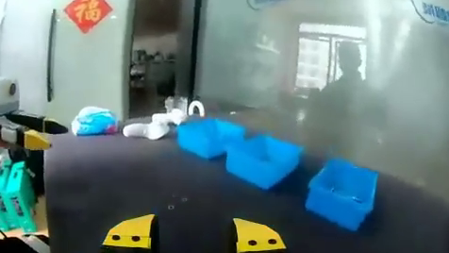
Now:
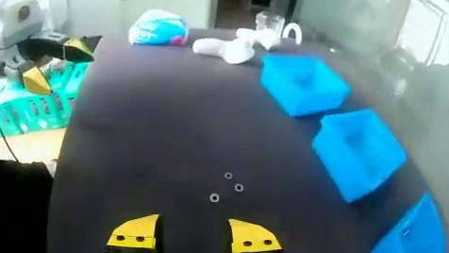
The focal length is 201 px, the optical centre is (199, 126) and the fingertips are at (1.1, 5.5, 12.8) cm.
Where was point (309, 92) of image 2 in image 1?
[216, 140]
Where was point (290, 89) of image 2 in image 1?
[202, 142]
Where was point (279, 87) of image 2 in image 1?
[193, 143]
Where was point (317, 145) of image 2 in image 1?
[231, 168]
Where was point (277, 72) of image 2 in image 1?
[190, 133]
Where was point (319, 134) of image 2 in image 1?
[229, 159]
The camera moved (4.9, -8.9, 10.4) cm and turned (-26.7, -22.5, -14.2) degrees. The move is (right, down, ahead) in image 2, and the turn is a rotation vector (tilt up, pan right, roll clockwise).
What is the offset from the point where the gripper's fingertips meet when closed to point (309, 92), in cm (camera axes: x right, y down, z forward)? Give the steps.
Same point in image 1: (216, 140)
Lens distortion: too large to triangulate
Estimated depth ≈ 28.1 cm
Right of the camera ≈ 17.6 cm
Down from the camera ≈ -5.3 cm
From the fingertips = (right, down, depth) − fingertips = (17.6, -5.3, 28.1) − (1.1, 5.5, 12.8) = (16.5, -10.8, 15.3) cm
Would the fingertips close on that exact spot? no
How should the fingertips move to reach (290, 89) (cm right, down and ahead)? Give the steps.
Same point in image 1: (202, 142)
Lens distortion: too large to triangulate
Estimated depth ≈ 29.6 cm
Right of the camera ≈ 14.6 cm
Down from the camera ≈ -5.9 cm
From the fingertips = (right, down, depth) − fingertips = (14.6, -5.9, 29.6) − (1.1, 5.5, 12.8) = (13.5, -11.4, 16.8) cm
Would the fingertips close on that exact spot? no
